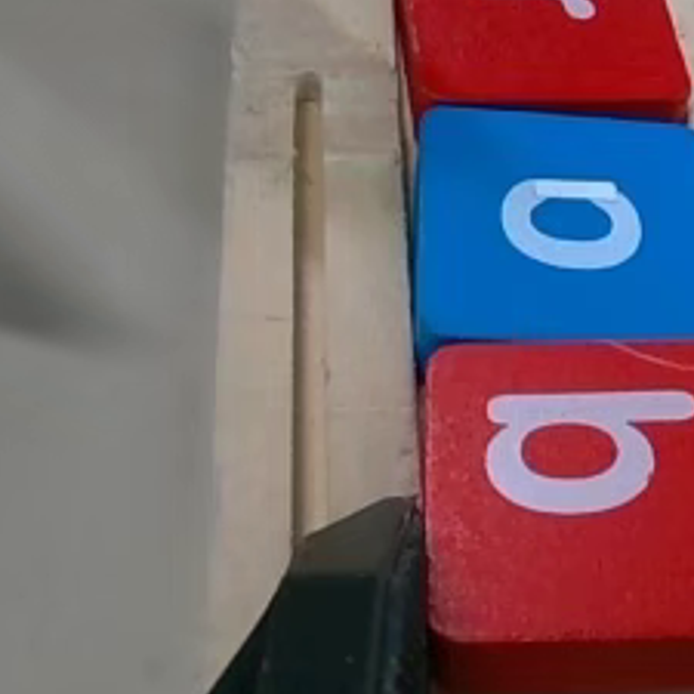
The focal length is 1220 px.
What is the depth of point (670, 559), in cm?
9.0
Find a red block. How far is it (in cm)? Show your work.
Position in the image: (612, 498)
Opposite edges: (609, 344), (627, 692)
Apparent size = √((627 − 609)² + (692 − 344)²) = 348 px
Real size ≈ 2.9 cm
Distance from the camera = focal length × real size ÷ apparent size = 1220 × 2.9 ÷ 348 = 10.2 cm
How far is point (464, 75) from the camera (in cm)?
12.8
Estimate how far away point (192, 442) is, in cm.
11.2
